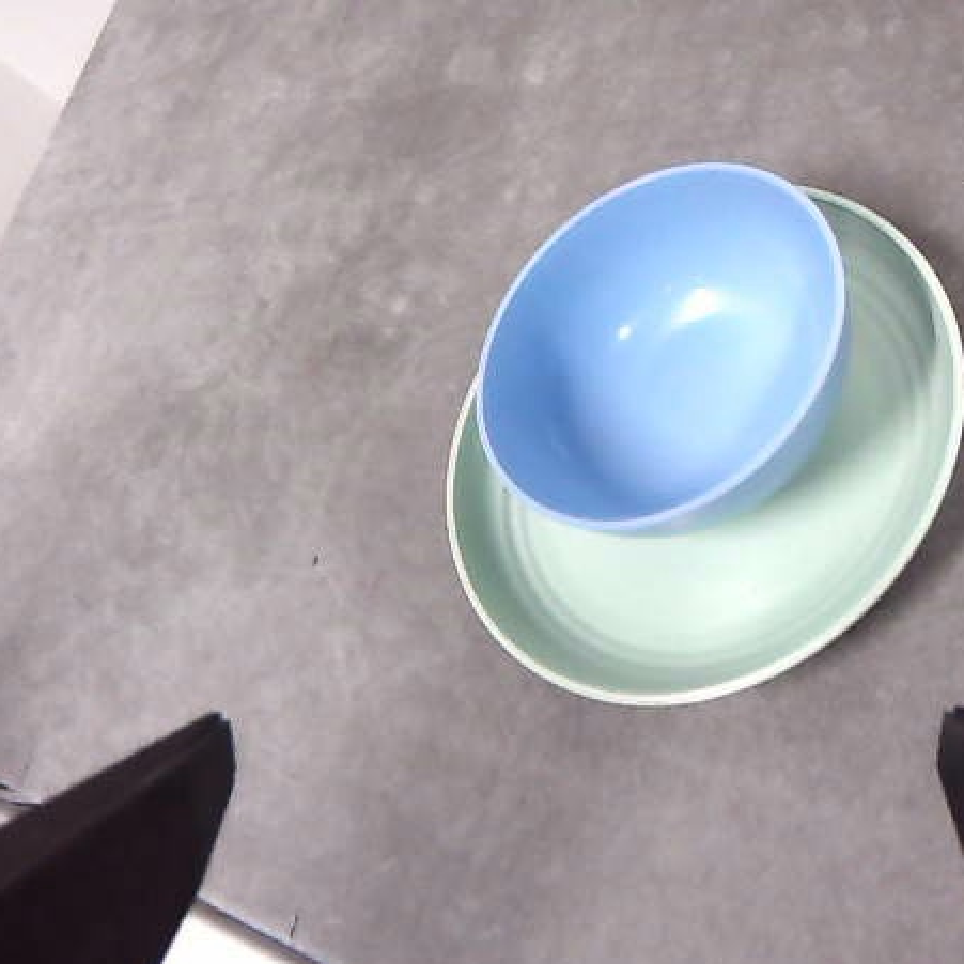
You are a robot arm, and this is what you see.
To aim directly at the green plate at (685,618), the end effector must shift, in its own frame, down.
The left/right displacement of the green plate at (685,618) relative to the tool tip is 3.4 cm to the right.
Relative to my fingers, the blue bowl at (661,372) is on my right.
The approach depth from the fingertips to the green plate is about 19.6 cm.
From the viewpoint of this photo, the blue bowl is 38.2 cm away.
